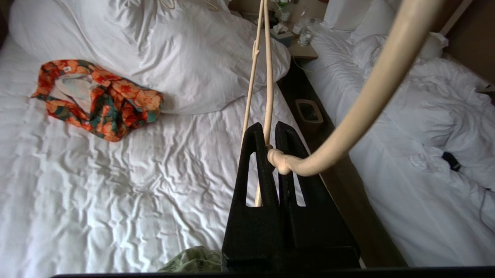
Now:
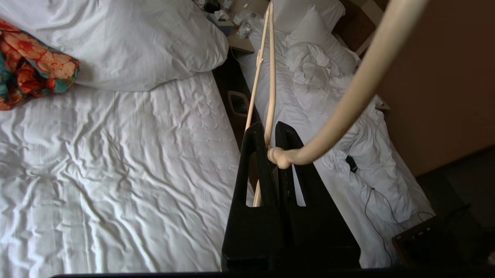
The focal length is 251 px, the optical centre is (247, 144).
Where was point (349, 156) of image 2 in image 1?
[446, 153]
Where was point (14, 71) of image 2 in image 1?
[119, 109]
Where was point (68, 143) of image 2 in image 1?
[160, 164]
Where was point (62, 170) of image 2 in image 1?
[158, 187]
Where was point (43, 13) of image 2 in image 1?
[135, 61]
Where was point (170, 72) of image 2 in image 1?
[237, 90]
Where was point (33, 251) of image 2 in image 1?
[142, 255]
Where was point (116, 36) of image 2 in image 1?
[189, 66]
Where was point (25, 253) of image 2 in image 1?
[137, 256]
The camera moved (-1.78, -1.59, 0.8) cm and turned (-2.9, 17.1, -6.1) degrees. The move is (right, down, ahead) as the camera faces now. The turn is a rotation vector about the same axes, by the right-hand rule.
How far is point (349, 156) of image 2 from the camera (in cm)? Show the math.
Same point in image 1: (446, 153)
Lens distortion: small
With the camera's turn undone = (446, 153) rotated by (2.9, -17.1, 6.1) degrees = (344, 154)
Parallax in x = 344 - 349 = -5 px, too small to triangulate
Depth by eye ≈ 147.1 cm
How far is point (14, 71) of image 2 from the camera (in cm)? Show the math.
Same point in image 1: (119, 109)
Lens distortion: small
With the camera's turn undone = (119, 109) rotated by (2.9, -17.1, 6.1) degrees = (8, 64)
Parallax in y = 64 - 71 = -7 px, too small to triangulate
Depth by eye ≈ 67.5 cm
